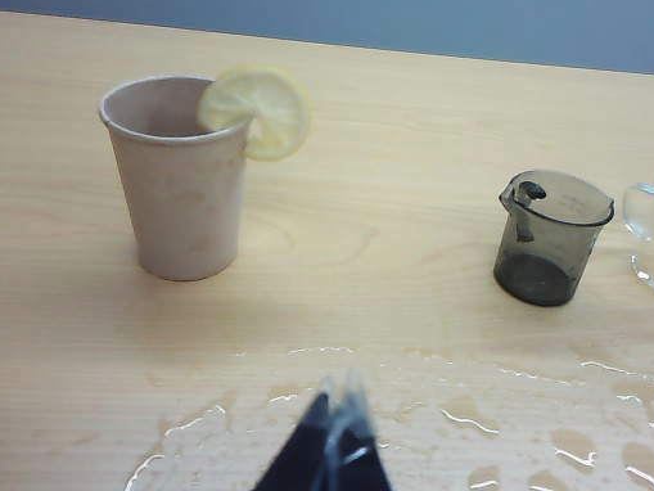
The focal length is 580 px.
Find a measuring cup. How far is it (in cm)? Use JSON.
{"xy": [564, 233], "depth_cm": 31.0}
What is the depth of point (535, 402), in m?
0.281
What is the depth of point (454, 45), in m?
0.726
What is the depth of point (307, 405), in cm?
26.3
